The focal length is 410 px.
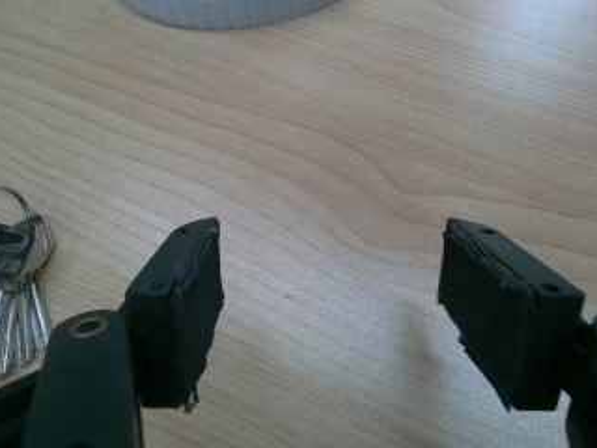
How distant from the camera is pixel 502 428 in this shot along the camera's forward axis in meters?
0.111

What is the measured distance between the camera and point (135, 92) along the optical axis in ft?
0.600

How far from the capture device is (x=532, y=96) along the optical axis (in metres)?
0.166

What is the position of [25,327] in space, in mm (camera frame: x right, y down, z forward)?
(-89, 34, 130)

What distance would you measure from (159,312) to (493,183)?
127mm

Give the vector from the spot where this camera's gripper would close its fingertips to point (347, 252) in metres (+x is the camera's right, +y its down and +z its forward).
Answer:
(0.009, 0.001, 0.026)

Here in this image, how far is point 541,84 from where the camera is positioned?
0.168 meters

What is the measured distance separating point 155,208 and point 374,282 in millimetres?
85

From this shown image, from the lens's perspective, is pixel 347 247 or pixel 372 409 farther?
pixel 347 247

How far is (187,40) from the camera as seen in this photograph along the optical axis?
7.79 inches

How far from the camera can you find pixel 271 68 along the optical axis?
18.4 cm

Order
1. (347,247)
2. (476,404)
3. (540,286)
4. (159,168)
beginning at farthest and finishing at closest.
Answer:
(159,168)
(347,247)
(476,404)
(540,286)

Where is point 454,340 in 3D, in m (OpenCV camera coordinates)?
(0.047, 0.035, 0.123)

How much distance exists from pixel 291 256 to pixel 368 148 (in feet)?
0.177

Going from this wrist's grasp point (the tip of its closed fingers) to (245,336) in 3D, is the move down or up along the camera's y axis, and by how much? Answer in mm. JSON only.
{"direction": "down", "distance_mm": 27}

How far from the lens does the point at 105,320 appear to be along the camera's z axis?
0.068 metres

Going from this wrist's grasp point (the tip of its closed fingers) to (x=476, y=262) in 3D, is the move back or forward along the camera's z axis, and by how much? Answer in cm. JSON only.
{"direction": "back", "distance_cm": 2.9}

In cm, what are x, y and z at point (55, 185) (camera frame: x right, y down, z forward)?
(-9.8, -1.5, 16.1)

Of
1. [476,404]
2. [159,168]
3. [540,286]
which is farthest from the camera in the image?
[159,168]

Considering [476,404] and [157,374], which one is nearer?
[157,374]

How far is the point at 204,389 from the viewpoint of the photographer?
12.1 centimetres

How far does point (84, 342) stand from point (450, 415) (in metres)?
0.098

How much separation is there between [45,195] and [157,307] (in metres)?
0.123

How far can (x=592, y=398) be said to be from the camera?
0.207 feet

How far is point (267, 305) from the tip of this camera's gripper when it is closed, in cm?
3.2

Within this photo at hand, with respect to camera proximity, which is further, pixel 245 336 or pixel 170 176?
pixel 170 176

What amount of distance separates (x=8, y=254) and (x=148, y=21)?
0.451ft
